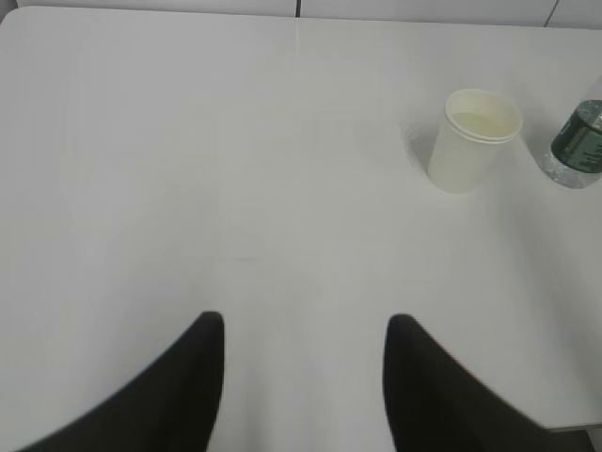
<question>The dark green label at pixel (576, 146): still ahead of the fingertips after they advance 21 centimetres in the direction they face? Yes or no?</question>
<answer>Yes.</answer>
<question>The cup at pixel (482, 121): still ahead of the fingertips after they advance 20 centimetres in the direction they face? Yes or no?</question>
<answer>Yes.</answer>
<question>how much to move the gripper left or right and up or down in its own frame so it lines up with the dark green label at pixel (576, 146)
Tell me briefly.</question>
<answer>It's 27.0 centimetres to the right and 3.5 centimetres down.</answer>
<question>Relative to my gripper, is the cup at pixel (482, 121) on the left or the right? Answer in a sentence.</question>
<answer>In the photo, the cup at pixel (482, 121) is found to the right of the gripper.</answer>
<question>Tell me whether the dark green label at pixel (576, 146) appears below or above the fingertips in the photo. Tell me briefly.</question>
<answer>In the photo, the dark green label at pixel (576, 146) is above the fingertips.</answer>
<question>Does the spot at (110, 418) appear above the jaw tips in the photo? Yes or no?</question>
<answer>No.</answer>
